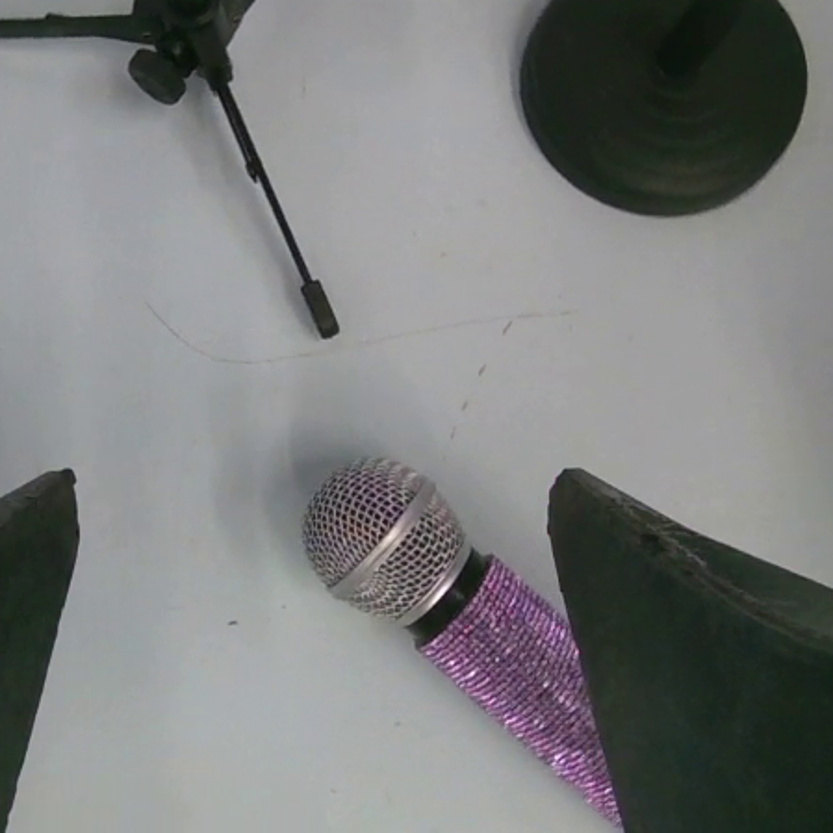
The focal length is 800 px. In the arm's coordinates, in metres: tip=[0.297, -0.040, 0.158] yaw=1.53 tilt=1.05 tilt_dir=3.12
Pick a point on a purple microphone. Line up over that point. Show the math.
Purple microphone: at (394, 559)
Going straight down, the gripper lands at: (324, 508)
Offset right in the image ≈ 0.022 m
Offset up in the image ≈ -0.016 m
Image right, in the arm's axes = (cos(yaw), sin(yaw)) = (cos(1.53), sin(1.53)) = (0.041, 0.999)
Image up, in the arm's axes = (-sin(yaw), cos(yaw)) = (-0.999, 0.041)
Move = offset right · image right + offset up · image up = 0.022 · (0.041, 0.999) + (-0.016) · (-0.999, 0.041) = (0.017, 0.021) m
New position = tip + move = (0.297, -0.040) + (0.017, 0.021) = (0.314, -0.019) m
Length of the move = √(0.017² + 0.021²) = 0.027 m
Lined up before moving (within 0.02 m)? 0.027 ≥ 0.02, so no
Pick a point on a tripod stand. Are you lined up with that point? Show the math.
Tripod stand: at (180, 21)
Going straight down, the gripper lands at: (324, 508)
Offset right in the image ≈ -0.050 m
Offset up in the image ≈ 0.169 m
Image right, in the arm's axes = (cos(yaw), sin(yaw)) = (cos(1.53), sin(1.53)) = (0.041, 0.999)
Image up, in the arm's axes = (-sin(yaw), cos(yaw)) = (-0.999, 0.041)
Move = offset right · image right + offset up · image up = -0.050 · (0.041, 0.999) + 0.169 · (-0.999, 0.041) = (-0.171, -0.043) m
New position = tip + move = (0.297, -0.040) + (-0.171, -0.043) = (0.126, -0.083) m
Length of the move = √((-0.171)² + (-0.043)²) = 0.176 m
Lined up (within 0.02 m)? 0.176 ≥ 0.02, so no
